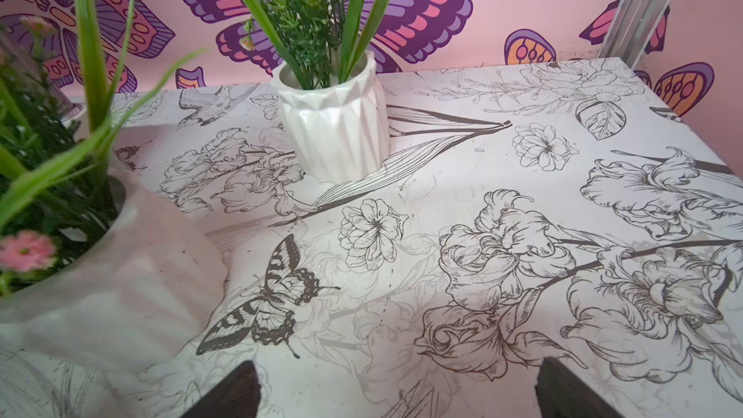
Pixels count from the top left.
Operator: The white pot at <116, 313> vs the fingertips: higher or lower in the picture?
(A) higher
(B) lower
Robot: A
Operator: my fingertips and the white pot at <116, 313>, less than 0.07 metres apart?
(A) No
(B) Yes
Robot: A
